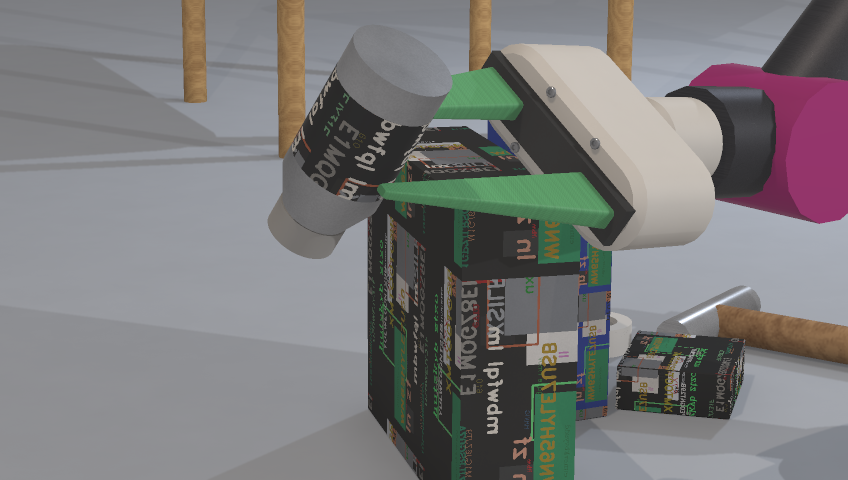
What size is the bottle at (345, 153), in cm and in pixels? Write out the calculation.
Actual size ≈ 9.9 cm
Edges: (288, 249), (415, 39)
Size in pixels = √((415 − 288)² + (249 − 39)²) = 245 px
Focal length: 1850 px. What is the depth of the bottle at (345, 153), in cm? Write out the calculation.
Depth = focal length × actual size ÷ size in pixels = 1850 × 9.9 ÷ 245 = 74.8 cm
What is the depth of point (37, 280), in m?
1.428
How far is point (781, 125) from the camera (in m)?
0.887
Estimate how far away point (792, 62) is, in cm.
91.9
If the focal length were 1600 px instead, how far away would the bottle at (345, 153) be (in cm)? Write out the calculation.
Depth = focal length × actual size ÷ size in pixels = 1600 × 9.9 ÷ 245 = 64.7 cm
